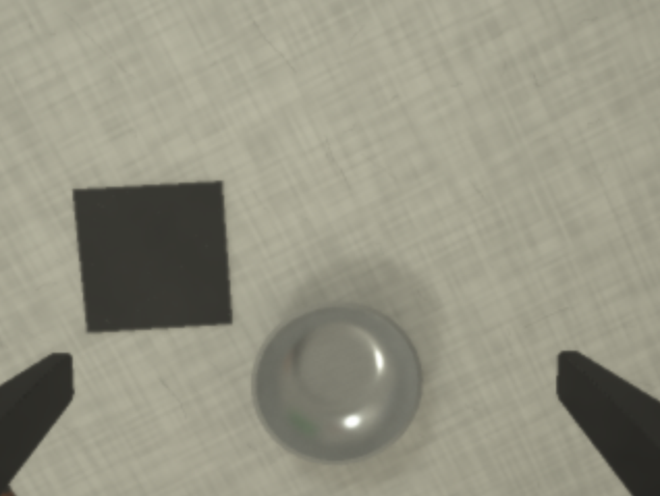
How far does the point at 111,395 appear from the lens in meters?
0.416

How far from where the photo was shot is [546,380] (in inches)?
16.89

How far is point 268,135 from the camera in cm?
38.3

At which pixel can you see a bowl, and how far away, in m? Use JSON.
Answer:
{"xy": [337, 382], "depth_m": 0.418}

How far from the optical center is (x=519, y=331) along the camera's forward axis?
0.420 meters

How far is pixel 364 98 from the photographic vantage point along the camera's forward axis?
38.1 centimetres

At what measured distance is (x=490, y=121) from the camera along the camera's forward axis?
388 mm

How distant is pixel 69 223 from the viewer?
15.33 inches

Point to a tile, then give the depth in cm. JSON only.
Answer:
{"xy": [152, 256], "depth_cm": 39.4}
